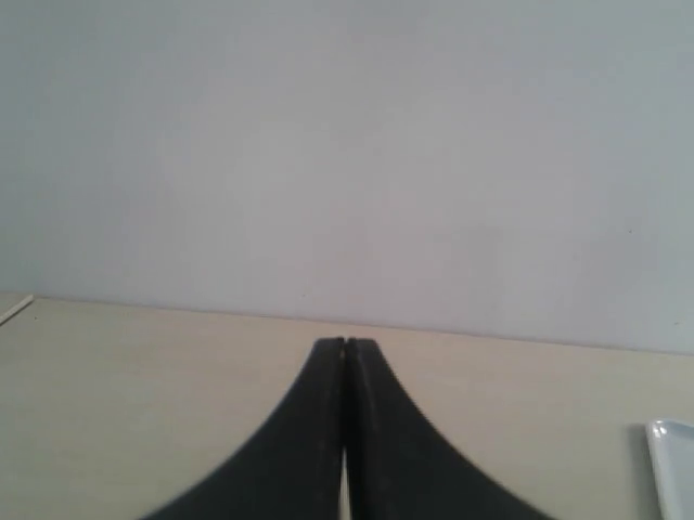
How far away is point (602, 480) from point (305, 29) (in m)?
0.477

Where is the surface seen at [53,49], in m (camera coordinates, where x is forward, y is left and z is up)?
(0.524, 0.283, 0.181)

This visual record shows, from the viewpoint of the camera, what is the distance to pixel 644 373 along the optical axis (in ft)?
2.066

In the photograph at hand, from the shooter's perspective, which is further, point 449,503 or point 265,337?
point 265,337

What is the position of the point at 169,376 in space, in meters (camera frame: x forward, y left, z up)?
(0.525, 0.172, -0.138)

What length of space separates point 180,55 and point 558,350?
547 millimetres

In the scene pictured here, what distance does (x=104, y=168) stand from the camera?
0.579 m

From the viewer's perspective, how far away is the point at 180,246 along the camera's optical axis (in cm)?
61.8

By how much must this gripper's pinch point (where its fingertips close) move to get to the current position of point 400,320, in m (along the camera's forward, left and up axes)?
(0.536, -0.066, -0.072)

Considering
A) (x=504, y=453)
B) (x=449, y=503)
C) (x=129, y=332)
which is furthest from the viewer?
(x=129, y=332)

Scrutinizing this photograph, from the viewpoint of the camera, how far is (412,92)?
1.767 ft

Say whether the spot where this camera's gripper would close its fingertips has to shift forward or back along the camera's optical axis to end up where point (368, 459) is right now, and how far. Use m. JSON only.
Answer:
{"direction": "back", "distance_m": 0.047}

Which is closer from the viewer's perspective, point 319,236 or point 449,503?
point 449,503

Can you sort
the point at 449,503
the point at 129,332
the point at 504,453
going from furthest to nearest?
1. the point at 129,332
2. the point at 504,453
3. the point at 449,503

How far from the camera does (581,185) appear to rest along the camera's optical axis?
22.65 inches

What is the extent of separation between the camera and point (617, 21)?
1.658 ft

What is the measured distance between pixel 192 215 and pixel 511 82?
0.366 metres

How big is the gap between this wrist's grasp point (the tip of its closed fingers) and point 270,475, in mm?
54

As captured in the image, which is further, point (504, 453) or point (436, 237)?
point (436, 237)

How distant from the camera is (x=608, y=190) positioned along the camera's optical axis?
1.893ft

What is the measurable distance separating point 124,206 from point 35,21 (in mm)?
198

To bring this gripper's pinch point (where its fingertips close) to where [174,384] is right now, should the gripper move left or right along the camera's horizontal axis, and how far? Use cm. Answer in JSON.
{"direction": "left", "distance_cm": 16.6}

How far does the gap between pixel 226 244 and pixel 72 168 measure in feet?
0.591

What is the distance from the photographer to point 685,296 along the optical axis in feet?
2.069

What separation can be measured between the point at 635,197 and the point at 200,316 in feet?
1.686

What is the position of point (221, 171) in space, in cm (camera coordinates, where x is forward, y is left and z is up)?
(57.8, 13.4, 6.9)

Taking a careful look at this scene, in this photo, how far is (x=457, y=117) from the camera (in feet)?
1.798
